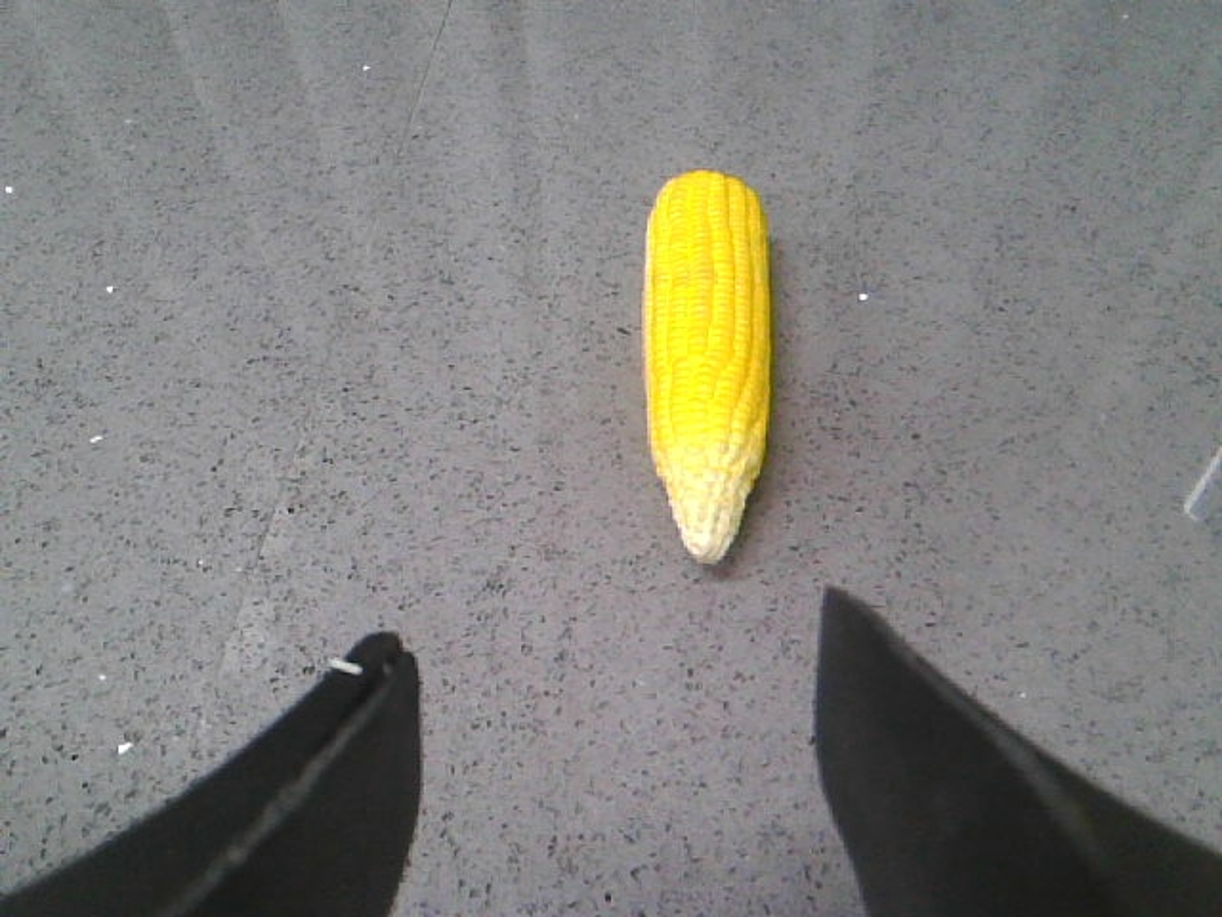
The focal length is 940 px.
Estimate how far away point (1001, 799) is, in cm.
7.5
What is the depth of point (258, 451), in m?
0.359
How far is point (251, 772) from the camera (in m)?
0.082
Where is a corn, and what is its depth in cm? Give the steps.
Location: (707, 319)
Endpoints: (646, 366), (768, 366)
Apparent size = 768 - 646 = 122 px
Physical size ≈ 4.4 cm
Distance = focal length * physical size / apparent size = 940 * 4.4 / 122 = 33.9 cm
